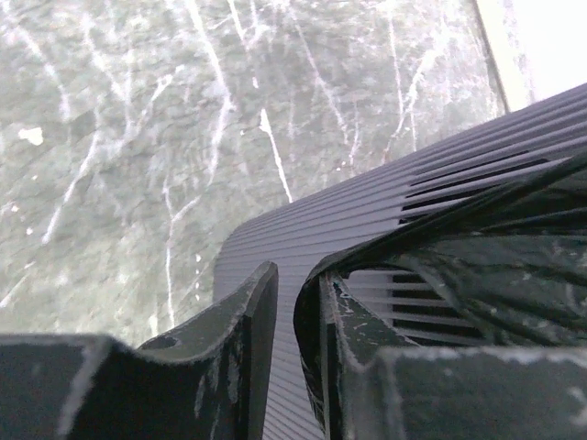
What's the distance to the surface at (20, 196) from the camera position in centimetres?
Depth: 25.5 centimetres.
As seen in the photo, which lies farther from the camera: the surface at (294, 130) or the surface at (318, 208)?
The surface at (294, 130), I'd say.
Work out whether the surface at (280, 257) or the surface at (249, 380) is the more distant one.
It would be the surface at (280, 257).
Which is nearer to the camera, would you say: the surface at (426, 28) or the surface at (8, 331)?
The nearer one is the surface at (8, 331).
